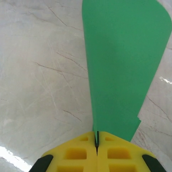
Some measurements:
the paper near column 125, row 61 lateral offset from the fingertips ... 2.7cm right
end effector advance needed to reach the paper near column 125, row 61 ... 6.3cm
